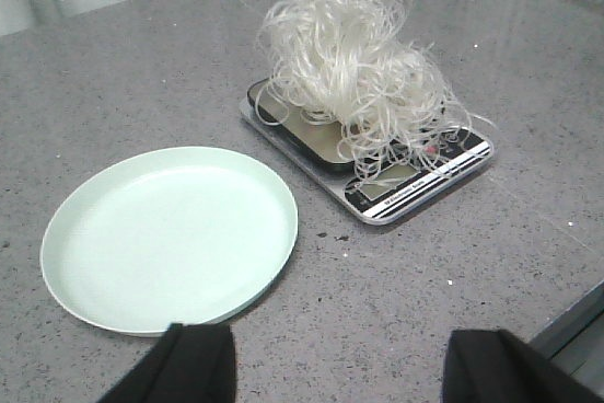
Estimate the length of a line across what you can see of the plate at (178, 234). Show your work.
Real span ≈ 18.2 cm
Edges: (42, 269), (297, 210)
Span in the image = √((297 − 42)² + (269 − 210)²) = 262 px
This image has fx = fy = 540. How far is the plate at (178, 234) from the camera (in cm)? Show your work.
Depth = focal length × real span / span in the image = 540 × 18.2 / 262 = 37.5 cm
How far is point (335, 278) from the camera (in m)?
0.392
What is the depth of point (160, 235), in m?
0.414
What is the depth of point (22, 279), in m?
0.391
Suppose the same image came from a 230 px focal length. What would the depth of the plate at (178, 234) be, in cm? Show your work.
Depth = focal length × real span / span in the image = 230 × 18.2 / 262 = 16.0 cm
